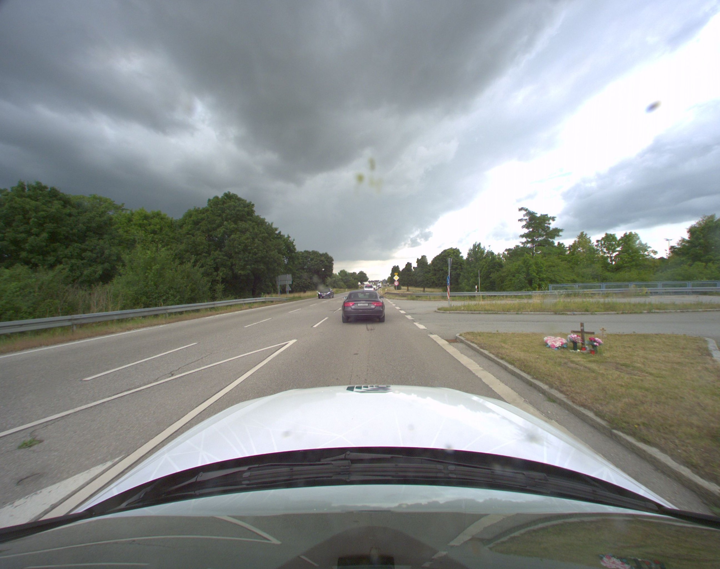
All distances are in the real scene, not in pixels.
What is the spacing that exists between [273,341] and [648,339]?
31.7 ft

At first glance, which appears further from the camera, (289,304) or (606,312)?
(289,304)

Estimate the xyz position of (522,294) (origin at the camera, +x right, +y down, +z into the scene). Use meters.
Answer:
(13.76, 1.04, 23.56)

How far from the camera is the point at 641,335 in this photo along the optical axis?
711cm

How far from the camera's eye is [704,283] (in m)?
22.9

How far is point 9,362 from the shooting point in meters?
5.79

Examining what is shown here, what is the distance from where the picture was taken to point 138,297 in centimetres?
1393

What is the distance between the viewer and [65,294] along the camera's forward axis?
10558 mm

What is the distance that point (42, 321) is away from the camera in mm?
7987

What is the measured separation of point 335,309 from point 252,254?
1291 cm

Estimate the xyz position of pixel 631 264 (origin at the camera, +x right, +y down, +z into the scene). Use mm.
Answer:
(35341, -2388, 35775)

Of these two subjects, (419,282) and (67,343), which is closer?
(67,343)

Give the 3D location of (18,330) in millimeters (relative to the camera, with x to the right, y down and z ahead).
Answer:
(-9570, 1292, 7447)

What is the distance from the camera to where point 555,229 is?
29792 millimetres

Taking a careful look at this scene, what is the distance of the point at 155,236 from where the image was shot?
27734 mm

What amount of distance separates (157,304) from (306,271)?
46.2 meters

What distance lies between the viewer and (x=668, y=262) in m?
40.6

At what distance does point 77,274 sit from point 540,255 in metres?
38.2

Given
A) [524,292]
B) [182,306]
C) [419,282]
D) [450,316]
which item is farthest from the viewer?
[419,282]

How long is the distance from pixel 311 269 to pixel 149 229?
3308 centimetres

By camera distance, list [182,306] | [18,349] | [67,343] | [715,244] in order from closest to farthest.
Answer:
[18,349]
[67,343]
[182,306]
[715,244]

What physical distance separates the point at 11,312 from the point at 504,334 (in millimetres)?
14658
